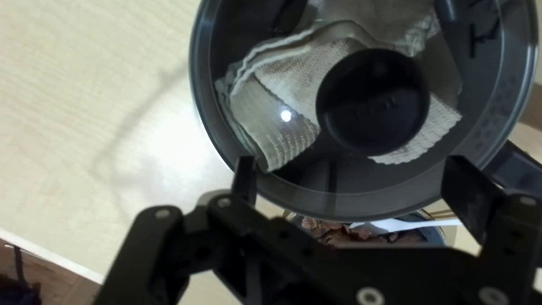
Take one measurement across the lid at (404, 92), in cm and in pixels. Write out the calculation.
True size ≈ 21.1 cm
Edge pixels: (193, 92), (527, 92)
Apparent size = 527 − 193 = 334 px
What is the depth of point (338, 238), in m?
0.351
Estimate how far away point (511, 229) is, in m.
0.094
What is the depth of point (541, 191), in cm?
25.9
